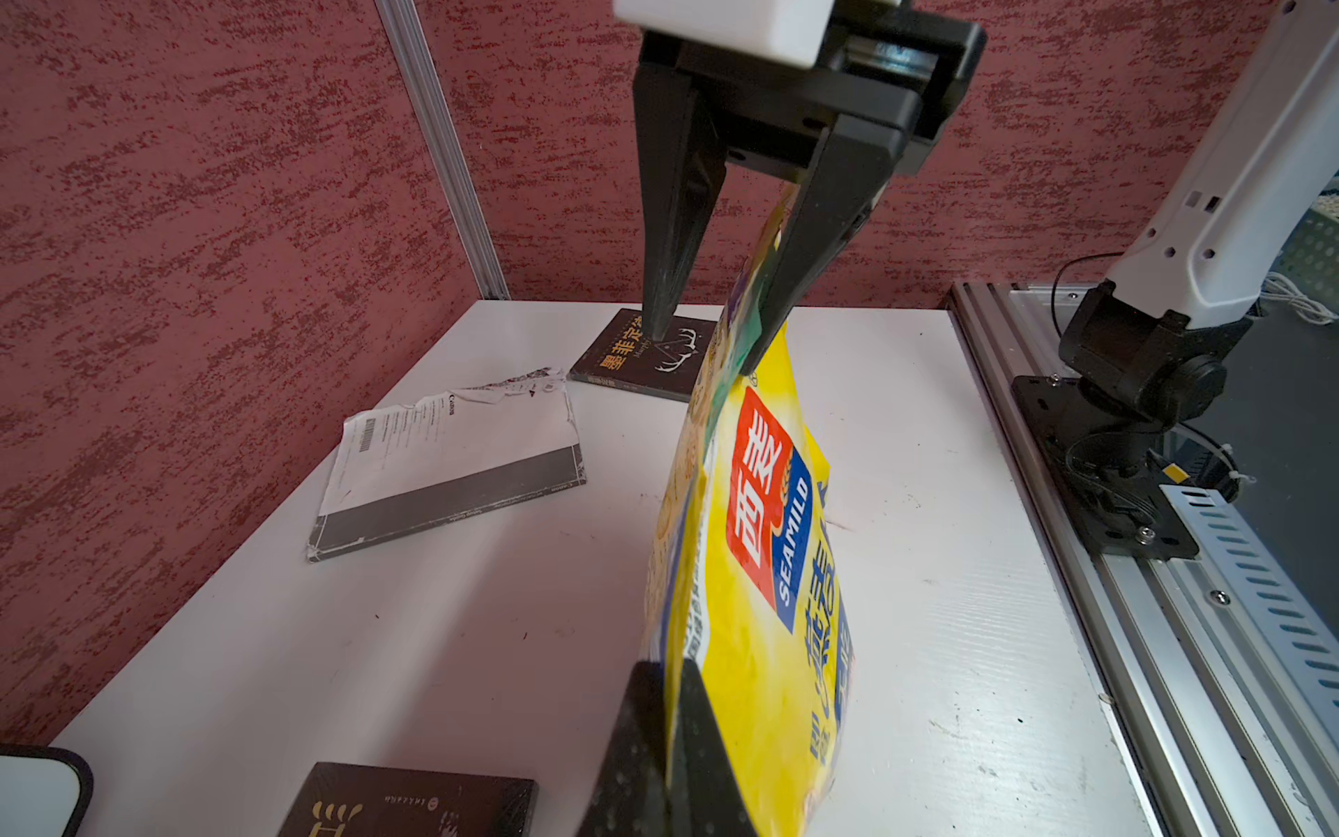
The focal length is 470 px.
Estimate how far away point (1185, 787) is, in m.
0.26
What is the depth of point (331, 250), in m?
0.55
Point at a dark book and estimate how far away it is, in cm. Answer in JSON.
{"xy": [356, 800], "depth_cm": 28.2}
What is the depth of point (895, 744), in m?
0.29
